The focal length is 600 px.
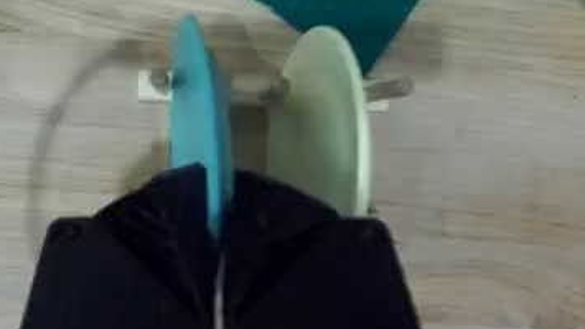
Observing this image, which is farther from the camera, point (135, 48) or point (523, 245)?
point (523, 245)

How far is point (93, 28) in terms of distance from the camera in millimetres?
298

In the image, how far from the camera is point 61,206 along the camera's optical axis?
0.298 m

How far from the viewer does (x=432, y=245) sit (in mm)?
332

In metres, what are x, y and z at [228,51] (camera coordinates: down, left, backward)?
(-0.059, 0.034, -0.310)

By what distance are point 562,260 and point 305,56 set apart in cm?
18.9

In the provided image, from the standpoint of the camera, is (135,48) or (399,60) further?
(399,60)

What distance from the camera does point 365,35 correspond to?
0.318 metres

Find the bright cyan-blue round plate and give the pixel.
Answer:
(196, 114)

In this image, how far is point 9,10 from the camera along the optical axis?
29.0 centimetres

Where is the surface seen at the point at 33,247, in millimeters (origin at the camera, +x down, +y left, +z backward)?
(43, 132, -297)

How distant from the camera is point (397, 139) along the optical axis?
32.7 centimetres

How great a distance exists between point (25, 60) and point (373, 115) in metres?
0.183

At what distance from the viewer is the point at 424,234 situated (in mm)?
331

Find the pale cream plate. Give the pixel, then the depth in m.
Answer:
(325, 114), 0.232 m

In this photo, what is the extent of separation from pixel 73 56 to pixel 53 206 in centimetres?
7.8

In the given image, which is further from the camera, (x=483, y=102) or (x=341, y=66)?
(x=483, y=102)

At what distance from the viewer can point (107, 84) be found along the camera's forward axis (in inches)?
11.81

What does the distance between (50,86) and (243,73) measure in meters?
0.100
